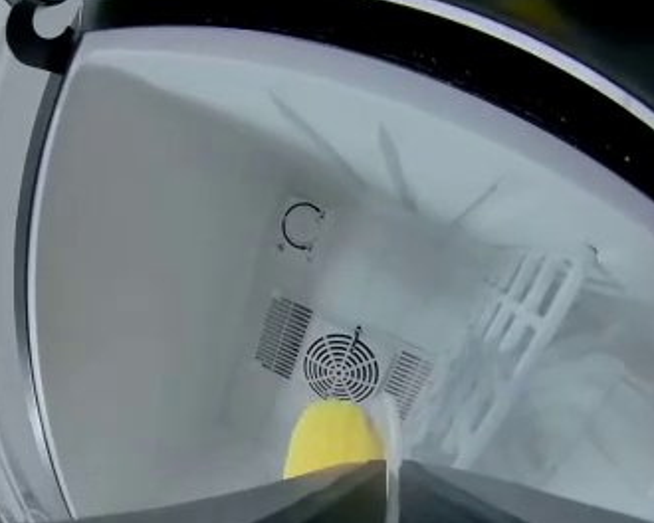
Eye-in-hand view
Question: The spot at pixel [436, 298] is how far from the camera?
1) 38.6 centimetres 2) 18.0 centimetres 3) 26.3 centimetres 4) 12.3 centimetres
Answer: 3

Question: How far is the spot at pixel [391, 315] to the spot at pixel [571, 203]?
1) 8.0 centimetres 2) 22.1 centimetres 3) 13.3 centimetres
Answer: 2

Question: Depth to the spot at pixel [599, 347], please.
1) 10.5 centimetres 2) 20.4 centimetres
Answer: 2

